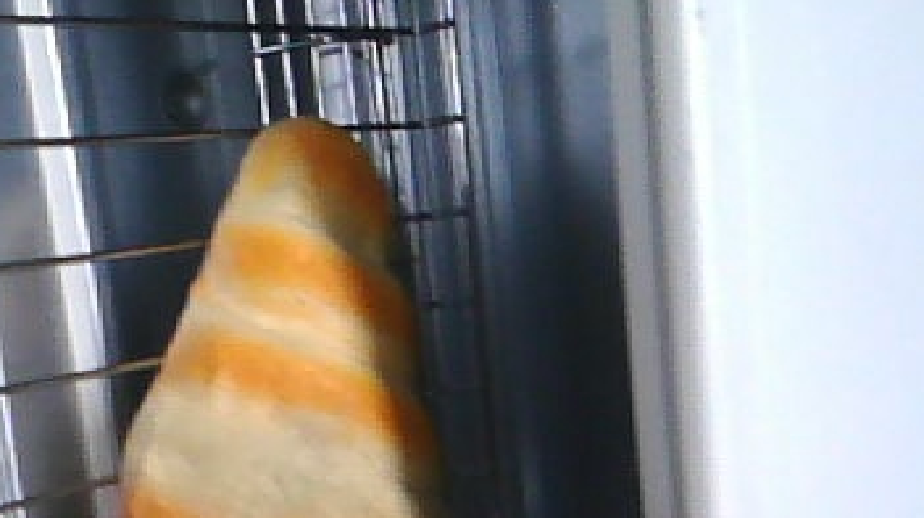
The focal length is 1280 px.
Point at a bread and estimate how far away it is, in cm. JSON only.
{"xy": [282, 514], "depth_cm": 24.4}
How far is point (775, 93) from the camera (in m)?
0.199
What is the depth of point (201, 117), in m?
0.343
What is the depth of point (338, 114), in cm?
37.7
